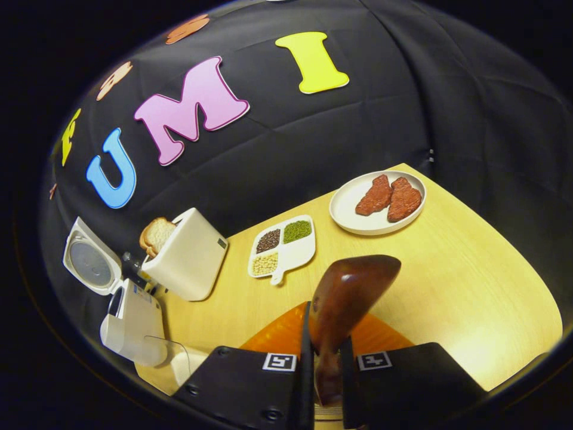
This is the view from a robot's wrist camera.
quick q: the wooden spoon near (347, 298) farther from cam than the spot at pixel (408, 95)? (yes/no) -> no
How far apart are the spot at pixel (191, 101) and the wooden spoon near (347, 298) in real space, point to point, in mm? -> 658 millimetres
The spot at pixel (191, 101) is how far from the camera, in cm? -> 43.2 centimetres
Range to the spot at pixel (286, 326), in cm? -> 9.7 centimetres
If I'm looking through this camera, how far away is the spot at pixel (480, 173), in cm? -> 37.9 centimetres
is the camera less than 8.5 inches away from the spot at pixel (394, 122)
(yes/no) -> no
